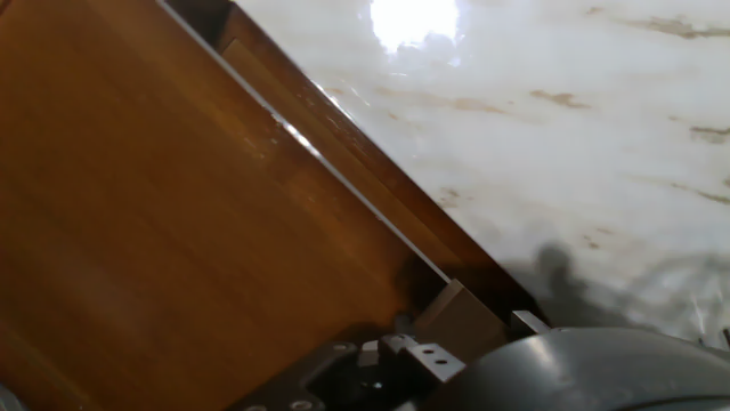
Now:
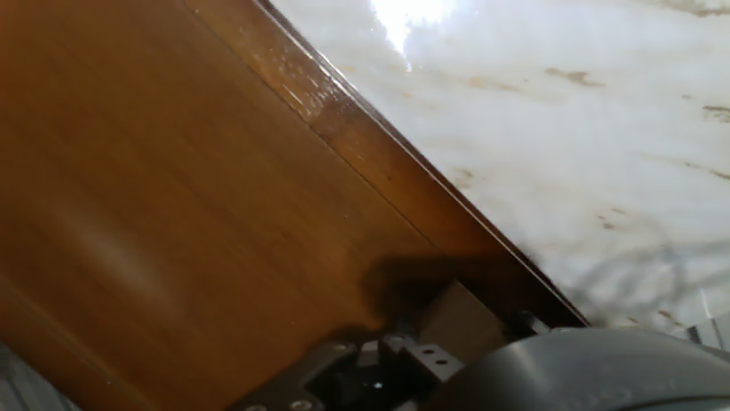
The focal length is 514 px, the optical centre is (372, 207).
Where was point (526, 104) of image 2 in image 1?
[511, 125]
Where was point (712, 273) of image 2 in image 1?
[700, 293]
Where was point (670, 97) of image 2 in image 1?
[656, 119]
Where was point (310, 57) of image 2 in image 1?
[263, 106]
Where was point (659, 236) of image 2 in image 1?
[646, 256]
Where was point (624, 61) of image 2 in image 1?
[609, 83]
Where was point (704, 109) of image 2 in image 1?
[691, 130]
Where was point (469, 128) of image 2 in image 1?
[455, 148]
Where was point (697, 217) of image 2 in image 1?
[685, 238]
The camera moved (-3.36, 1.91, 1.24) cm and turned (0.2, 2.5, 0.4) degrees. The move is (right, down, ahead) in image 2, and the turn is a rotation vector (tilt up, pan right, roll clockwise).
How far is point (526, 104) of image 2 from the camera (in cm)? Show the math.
Match in image 1: (511, 125)
Lens distortion: small
Without the rotation = (511, 125) rotated by (-0.2, -2.5, -0.4) degrees = (487, 127)
Parallax in x = 487 − 526 = -39 px
Pixels from centre = 487 − 372 = 115 px
Depth = (focal length × move right − pixels from centre × move ahead) ÷ parallax = (514 × (-3.36) − 115 × 1.24) ÷ (-39) = (-1727.04 − 142.6) ÷ (-39) = -1869.64 ÷ (-39) = 47.9 cm
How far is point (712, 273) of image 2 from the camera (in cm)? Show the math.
Match in image 1: (700, 293)
Lens distortion: small
Without the rotation = (700, 293) rotated by (-0.2, -2.5, -0.4) degrees = (670, 290)
Parallax in x = 670 − 712 = -42 px
Pixels from centre = 670 − 372 = 298 px
Depth = (focal length × move right − pixels from centre × move ahead) ÷ parallax = (514 × (-3.36) − 298 × 1.24) ÷ (-42) = (-1727.04 − 369.52) ÷ (-42) = -2096.56 ÷ (-42) = 49.9 cm
